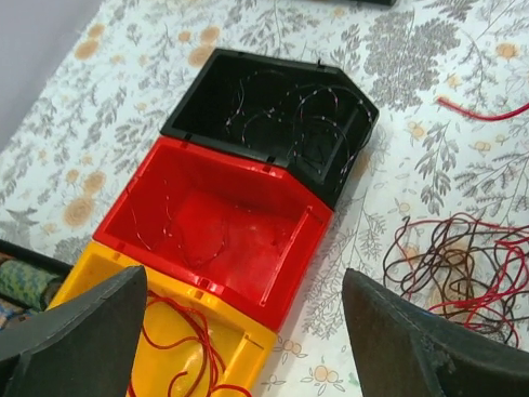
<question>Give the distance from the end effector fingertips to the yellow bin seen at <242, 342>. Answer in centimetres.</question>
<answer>20.4</answer>
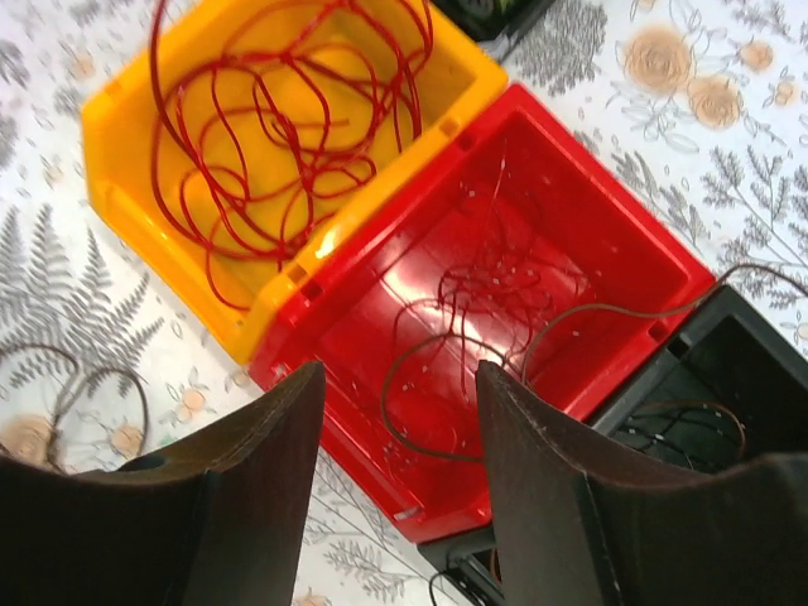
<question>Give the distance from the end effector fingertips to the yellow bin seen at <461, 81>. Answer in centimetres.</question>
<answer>13.8</answer>
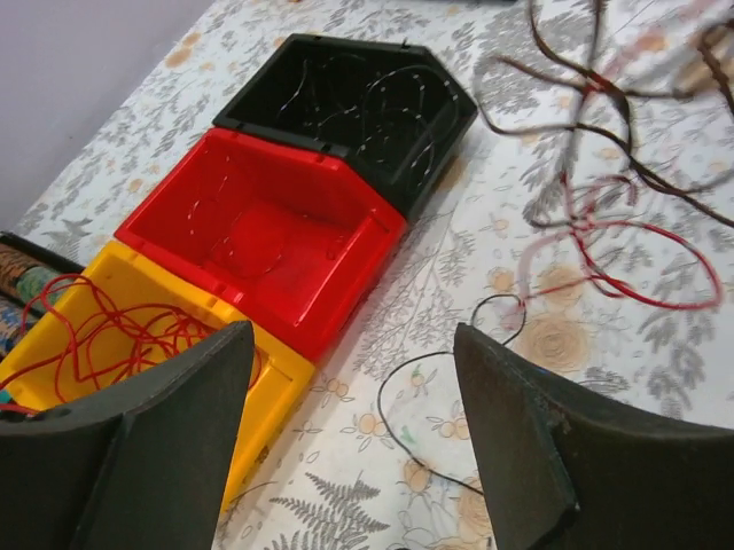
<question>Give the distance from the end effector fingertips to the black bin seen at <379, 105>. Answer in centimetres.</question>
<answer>29.8</answer>
